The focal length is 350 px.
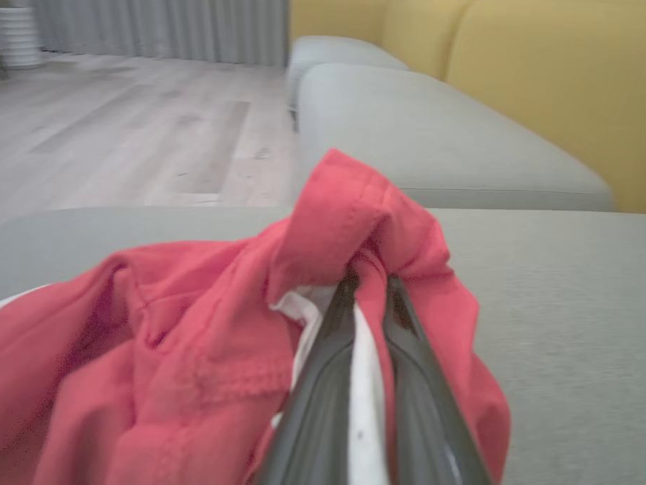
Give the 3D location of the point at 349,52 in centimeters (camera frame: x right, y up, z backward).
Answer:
(13.8, 97.0, -179.6)

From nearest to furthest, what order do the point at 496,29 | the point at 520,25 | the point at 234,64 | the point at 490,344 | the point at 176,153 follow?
1. the point at 490,344
2. the point at 520,25
3. the point at 496,29
4. the point at 176,153
5. the point at 234,64

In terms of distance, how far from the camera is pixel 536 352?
201 mm

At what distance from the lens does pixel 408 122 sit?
69.5cm

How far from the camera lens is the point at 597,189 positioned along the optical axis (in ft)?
1.887

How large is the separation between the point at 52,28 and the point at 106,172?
2.746 meters

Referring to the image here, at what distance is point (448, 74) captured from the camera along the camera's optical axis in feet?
4.680

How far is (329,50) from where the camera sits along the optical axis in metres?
1.771

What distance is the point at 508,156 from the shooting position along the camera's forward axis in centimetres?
59.6

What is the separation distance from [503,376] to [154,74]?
3.017m

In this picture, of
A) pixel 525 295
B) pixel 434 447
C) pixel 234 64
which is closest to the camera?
pixel 434 447

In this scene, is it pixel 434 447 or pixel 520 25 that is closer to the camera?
pixel 434 447

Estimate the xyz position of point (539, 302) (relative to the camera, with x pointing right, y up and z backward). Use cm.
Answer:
(16.3, -4.5, -23.9)

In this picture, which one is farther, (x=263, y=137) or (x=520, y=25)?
(x=263, y=137)

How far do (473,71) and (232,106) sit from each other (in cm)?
137.1

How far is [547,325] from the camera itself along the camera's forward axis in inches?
8.64

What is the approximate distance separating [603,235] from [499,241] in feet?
0.459

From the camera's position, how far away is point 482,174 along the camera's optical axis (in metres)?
0.551

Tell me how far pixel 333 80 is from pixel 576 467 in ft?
3.575

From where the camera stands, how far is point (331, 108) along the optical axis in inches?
32.52

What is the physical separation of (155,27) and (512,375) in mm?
3791

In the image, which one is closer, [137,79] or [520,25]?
[520,25]

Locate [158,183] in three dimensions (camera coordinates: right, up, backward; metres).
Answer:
(-0.538, 0.194, -1.224)
